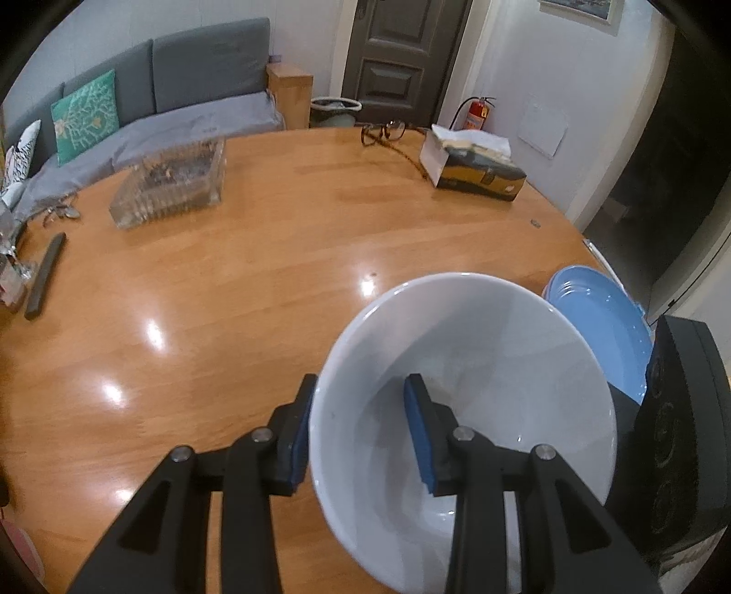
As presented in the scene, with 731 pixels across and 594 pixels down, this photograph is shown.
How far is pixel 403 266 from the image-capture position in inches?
10.79

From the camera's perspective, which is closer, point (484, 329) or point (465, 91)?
point (484, 329)

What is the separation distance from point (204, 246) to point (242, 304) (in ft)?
0.308

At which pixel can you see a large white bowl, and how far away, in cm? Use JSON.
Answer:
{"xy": [480, 366], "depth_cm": 13.7}

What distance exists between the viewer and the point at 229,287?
0.227 metres

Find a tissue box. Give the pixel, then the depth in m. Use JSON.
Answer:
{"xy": [475, 169], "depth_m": 0.355}

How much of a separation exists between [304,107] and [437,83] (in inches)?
61.81

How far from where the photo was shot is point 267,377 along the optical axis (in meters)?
0.187

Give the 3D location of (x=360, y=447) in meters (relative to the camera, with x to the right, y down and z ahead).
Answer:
(-0.002, 0.059, 0.109)

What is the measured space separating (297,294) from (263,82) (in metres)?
1.445

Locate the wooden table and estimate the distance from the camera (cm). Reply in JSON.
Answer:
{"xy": [229, 297], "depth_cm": 22.0}

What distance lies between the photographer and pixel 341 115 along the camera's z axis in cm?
112.4

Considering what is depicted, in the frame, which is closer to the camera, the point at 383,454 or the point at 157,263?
the point at 383,454

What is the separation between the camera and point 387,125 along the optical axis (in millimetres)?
449

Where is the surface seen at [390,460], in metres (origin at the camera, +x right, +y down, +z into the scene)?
(0.012, 0.070, 0.116)

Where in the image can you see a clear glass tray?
[174, 183]

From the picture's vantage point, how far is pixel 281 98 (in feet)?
2.317

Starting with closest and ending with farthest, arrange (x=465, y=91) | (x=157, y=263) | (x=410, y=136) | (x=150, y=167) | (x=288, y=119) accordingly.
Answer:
1. (x=157, y=263)
2. (x=150, y=167)
3. (x=410, y=136)
4. (x=288, y=119)
5. (x=465, y=91)

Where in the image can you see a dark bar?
[46,274]

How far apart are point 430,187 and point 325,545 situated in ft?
1.443

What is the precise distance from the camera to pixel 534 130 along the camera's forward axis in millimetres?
1292

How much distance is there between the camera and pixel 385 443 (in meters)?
0.118
